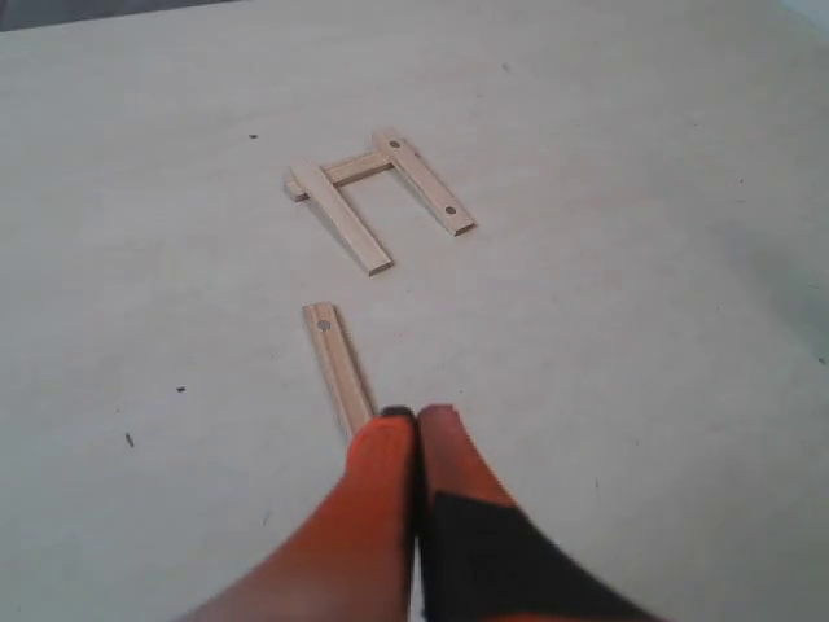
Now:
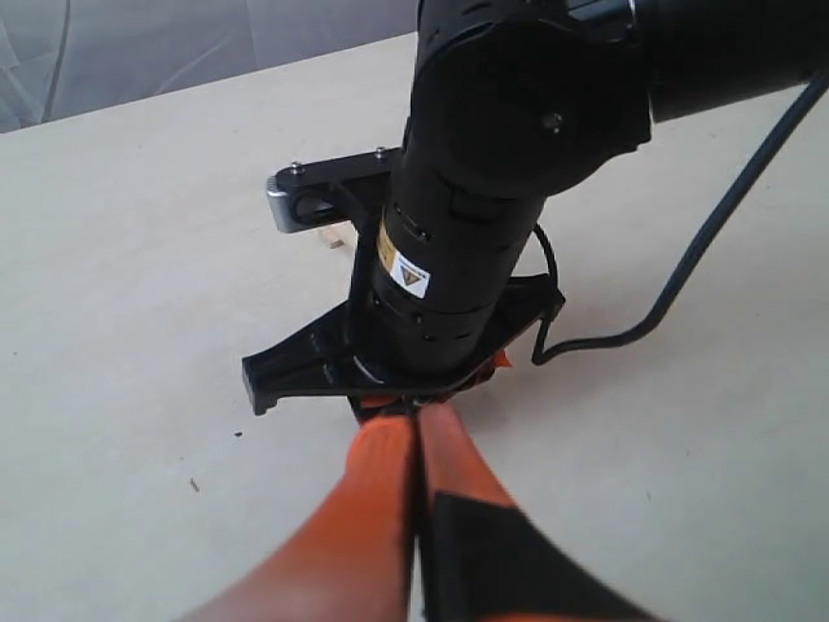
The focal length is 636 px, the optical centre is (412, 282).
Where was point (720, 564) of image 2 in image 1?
[660, 556]
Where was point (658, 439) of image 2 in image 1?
[610, 427]
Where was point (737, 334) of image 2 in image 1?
[697, 329]
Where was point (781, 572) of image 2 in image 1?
[718, 567]
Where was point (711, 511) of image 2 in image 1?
[656, 502]
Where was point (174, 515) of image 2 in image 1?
[103, 468]
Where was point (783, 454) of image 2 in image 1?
[730, 451]
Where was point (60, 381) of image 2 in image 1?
out of view
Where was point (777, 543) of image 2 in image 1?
[717, 539]
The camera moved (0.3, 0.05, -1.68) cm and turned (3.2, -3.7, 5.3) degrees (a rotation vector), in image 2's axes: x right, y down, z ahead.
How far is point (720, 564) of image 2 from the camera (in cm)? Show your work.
Match in image 1: (660, 556)
Lens distortion: small
With the camera's turn undone = (660, 556) rotated by (-3.2, 3.7, -5.3) degrees = (743, 580)
Shift in x = 743 − 720 = 23 px
Pixels from centre = 743 − 412 = 331 px
Depth = (focal length × move right − pixels from centre × move ahead) ÷ shift = (636 × 0.3 − 331 × (-1.68)) ÷ 23 = (190.8 − (-556.08)) ÷ 23 = 746.88 ÷ 23 = 32.5 cm
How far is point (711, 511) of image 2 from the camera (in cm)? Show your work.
Match in image 1: (656, 502)
Lens distortion: small
With the camera's turn undone = (656, 502) rotated by (-3.2, 3.7, -5.3) degrees = (732, 523)
Shift in x = 732 − 711 = 21 px
Pixels from centre = 732 − 412 = 320 px
Depth = (focal length × move right − pixels from centre × move ahead) ÷ shift = (636 × 0.3 − 320 × (-1.68)) ÷ 21 = (190.8 − (-537.6)) ÷ 21 = 728.4 ÷ 21 = 34.7 cm
